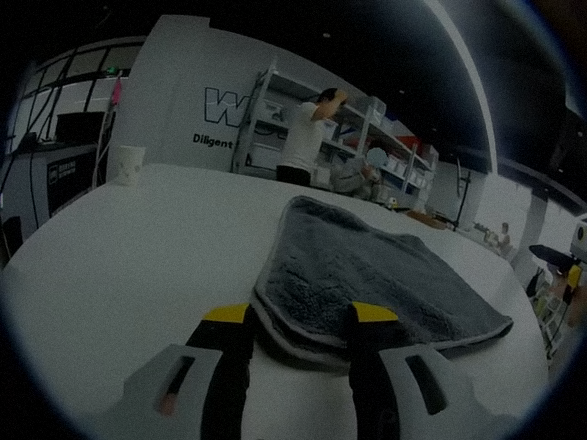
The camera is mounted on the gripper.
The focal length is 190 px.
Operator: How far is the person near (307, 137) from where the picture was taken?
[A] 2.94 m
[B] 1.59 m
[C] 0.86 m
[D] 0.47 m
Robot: B
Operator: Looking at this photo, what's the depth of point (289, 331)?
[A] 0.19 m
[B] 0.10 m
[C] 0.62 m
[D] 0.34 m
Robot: B
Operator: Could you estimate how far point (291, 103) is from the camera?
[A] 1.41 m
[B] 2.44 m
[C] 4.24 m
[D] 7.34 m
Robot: B
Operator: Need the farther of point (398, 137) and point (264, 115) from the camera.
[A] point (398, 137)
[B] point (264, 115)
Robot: A
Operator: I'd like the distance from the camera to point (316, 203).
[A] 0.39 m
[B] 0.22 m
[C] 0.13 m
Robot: A
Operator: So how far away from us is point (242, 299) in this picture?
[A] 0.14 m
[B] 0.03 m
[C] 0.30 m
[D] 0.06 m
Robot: A
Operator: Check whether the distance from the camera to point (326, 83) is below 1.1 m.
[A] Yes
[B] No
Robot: B
